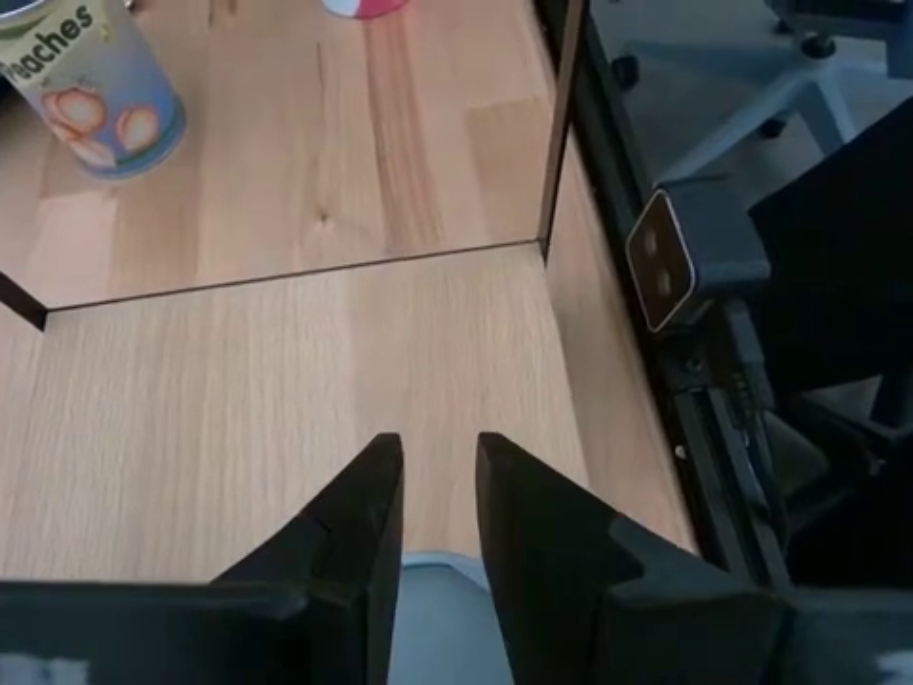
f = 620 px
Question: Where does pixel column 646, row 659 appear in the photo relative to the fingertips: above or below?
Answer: In the photo, pixel column 646, row 659 is below the fingertips.

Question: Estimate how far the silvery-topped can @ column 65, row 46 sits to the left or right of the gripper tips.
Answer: From here, 14.6 cm to the left.

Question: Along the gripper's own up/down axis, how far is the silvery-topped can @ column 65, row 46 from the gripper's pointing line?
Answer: Estimate: 8.8 cm up.

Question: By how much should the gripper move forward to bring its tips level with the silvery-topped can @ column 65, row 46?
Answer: Approx. 19.6 cm.

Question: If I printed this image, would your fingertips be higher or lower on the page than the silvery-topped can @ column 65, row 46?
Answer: The fingertips are lower in the image.

